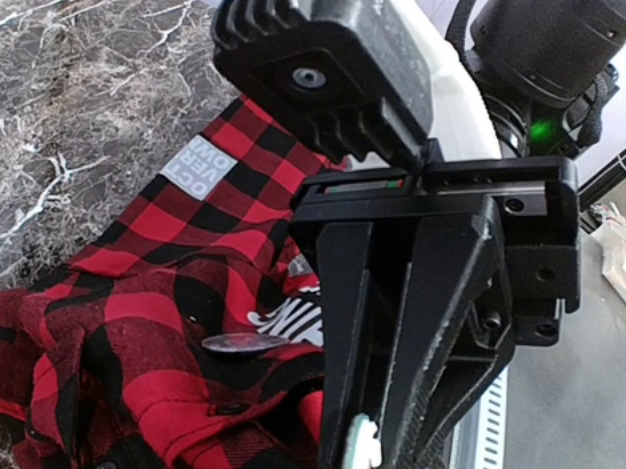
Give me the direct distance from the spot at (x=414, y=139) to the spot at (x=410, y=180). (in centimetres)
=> 3.1 cm
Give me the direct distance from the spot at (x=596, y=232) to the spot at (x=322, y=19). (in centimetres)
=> 89.1 cm
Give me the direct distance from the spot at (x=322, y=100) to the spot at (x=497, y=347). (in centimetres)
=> 9.8 cm
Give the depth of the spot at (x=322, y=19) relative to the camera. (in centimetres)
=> 7.8 cm
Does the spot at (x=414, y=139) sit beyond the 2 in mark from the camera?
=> yes
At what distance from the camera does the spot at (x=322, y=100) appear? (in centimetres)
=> 10.4 cm
